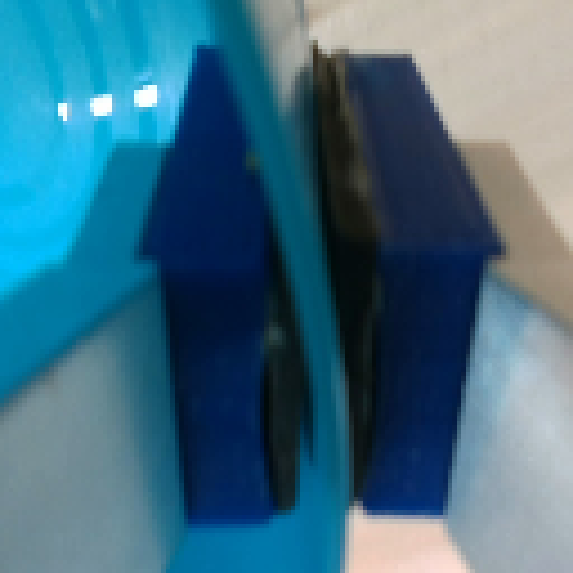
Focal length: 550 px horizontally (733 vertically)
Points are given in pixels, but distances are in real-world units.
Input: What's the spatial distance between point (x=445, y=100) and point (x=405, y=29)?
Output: 2.0 centimeters
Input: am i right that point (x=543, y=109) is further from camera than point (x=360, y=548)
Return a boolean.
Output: false
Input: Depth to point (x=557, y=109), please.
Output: 15.8 centimeters
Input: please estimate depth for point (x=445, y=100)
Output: 15.5 centimeters
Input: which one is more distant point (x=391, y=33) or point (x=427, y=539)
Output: point (x=427, y=539)
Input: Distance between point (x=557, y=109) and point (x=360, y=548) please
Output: 15.6 centimeters
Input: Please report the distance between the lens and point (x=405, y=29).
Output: 14.7 centimeters
